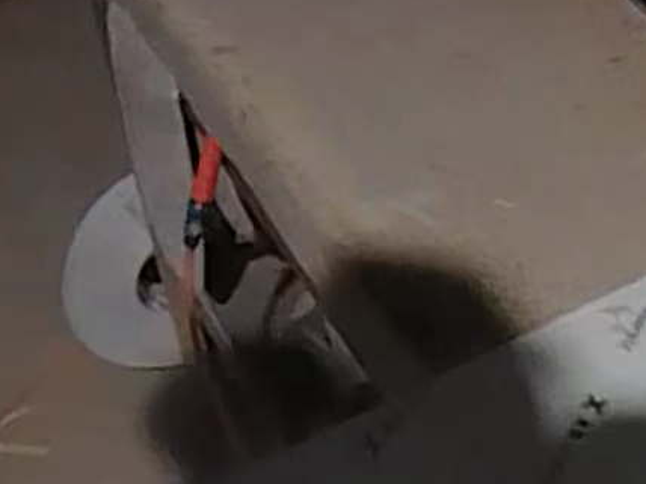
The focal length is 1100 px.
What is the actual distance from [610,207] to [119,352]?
121.1 centimetres

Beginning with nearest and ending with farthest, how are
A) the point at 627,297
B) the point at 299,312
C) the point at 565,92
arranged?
the point at 627,297
the point at 565,92
the point at 299,312

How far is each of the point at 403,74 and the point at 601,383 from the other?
0.347m

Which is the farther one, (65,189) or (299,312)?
(65,189)

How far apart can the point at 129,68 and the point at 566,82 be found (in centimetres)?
58.7

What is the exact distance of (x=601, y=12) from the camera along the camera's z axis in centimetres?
90.7

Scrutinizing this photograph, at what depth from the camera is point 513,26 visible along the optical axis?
951mm

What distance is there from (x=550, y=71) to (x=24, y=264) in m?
1.317

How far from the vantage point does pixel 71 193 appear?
6.626ft

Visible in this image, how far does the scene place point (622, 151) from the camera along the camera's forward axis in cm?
77.9

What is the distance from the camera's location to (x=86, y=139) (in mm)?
2104

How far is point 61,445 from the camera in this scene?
179.4 centimetres

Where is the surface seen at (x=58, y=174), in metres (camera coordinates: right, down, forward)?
(-0.487, -0.127, 2.094)

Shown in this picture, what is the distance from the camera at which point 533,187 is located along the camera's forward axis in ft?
2.497

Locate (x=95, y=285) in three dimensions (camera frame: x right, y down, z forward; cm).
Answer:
(-36.6, 7.0, 184.3)

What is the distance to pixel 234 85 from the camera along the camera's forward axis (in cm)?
86.8

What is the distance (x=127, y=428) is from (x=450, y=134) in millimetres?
1097

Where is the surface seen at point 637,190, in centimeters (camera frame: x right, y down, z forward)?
(21.1, -3.4, 72.2)

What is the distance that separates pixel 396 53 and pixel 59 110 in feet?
4.770

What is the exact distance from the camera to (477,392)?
60.7 cm

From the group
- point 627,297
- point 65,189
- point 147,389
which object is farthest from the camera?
point 65,189

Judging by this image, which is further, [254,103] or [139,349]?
[139,349]

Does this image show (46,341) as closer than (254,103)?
No
